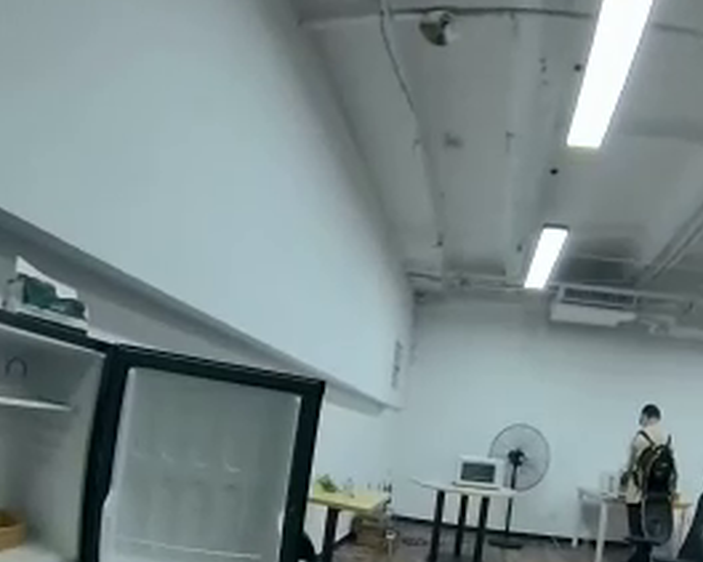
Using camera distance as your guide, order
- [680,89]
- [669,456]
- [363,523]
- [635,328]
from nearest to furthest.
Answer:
[680,89]
[669,456]
[363,523]
[635,328]

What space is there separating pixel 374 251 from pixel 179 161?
7.603 ft

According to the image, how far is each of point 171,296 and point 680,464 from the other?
549.8cm

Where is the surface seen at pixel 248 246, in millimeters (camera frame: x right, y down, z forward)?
(-428, -150, 1726)

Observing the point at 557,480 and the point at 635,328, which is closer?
the point at 557,480

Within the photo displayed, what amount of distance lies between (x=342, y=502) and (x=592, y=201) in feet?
10.629

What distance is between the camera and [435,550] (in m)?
3.033

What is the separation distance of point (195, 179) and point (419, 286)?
4.063m

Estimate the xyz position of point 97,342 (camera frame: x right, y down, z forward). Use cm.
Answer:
(-49.3, 9.7, 72.9)

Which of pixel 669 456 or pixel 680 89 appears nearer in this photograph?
pixel 680 89

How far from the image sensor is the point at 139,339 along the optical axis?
4.316ft

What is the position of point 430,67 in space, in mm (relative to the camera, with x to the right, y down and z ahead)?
(451, -1355, 2468)

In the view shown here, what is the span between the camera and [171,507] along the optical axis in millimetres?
658

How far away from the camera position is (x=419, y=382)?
4.879 meters

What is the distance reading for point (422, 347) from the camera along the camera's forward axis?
16.575 ft

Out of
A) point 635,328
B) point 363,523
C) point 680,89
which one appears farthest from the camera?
point 635,328

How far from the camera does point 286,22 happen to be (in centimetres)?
189.7

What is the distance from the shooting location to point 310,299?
2.333 metres

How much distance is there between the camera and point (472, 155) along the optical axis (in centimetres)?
312.5

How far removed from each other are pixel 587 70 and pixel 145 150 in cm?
185.4

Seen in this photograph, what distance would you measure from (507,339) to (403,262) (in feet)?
5.476

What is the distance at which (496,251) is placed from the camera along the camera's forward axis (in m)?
4.321
